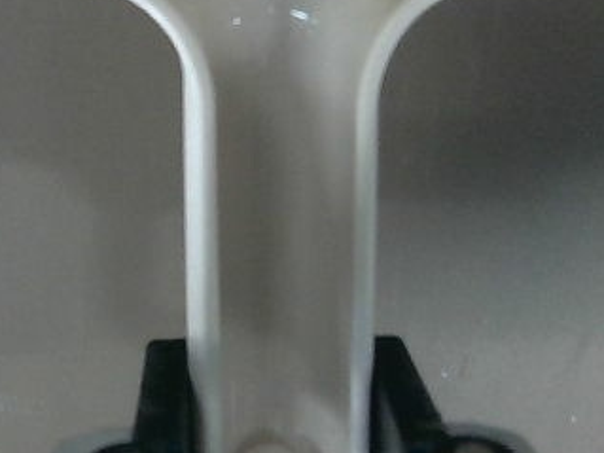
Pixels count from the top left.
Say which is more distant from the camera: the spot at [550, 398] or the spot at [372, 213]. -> spot at [550, 398]
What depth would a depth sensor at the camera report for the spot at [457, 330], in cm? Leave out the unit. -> 24.2
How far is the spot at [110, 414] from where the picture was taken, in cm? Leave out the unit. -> 23.5
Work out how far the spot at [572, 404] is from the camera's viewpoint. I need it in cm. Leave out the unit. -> 25.7
